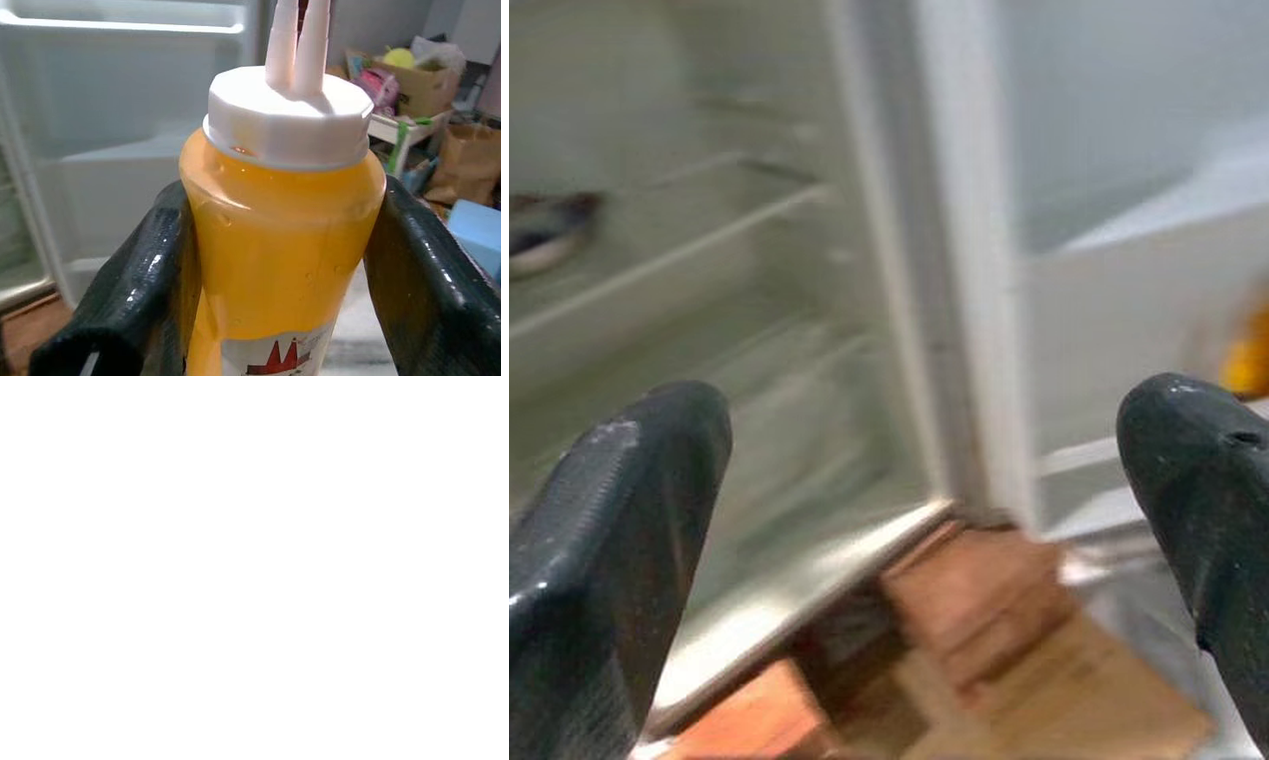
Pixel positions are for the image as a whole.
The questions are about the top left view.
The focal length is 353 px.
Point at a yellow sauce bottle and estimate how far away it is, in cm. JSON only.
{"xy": [283, 220], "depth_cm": 6.4}
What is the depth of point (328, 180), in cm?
6.8
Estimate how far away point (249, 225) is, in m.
0.07
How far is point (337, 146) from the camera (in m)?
0.07
